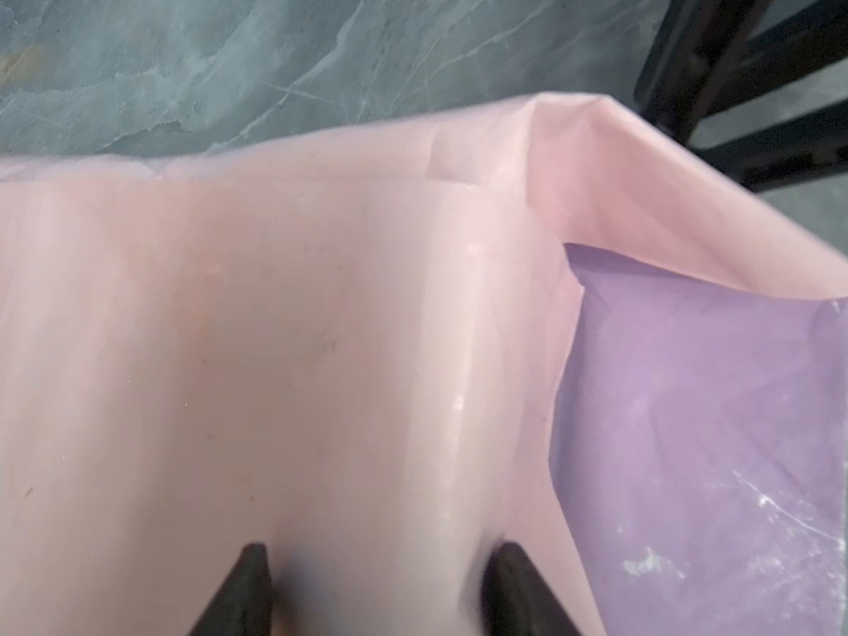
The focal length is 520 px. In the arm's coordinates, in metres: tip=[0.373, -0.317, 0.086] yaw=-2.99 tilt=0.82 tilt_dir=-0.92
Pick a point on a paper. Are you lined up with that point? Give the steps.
Paper: pixel (182, 344)
Where the gripper would land if it went straight down: (380, 579)
Gap right in the image ≈ -0.042 m
Gap up in the image ≈ 0.041 m
Image right, in the arm's axes = (cos(yaw), sin(yaw)) = (cos(-2.99), sin(-2.99)) = (-0.989, -0.151)
Image up, in the arm's axes = (-sin(yaw), cos(yaw)) = (0.151, -0.989)
Move = gap right · image right + gap up · image up = -0.042 · (-0.989, -0.151) + 0.041 · (0.151, -0.989) = (0.048, -0.034) m
New position = tip + move = (0.373, -0.317) + (0.048, -0.034) = (0.421, -0.351) m
Length of the move = √(0.048² + (-0.034)²) = 0.059 m
Lined up (within 0.02 m)? 0.059 ≥ 0.02, so no
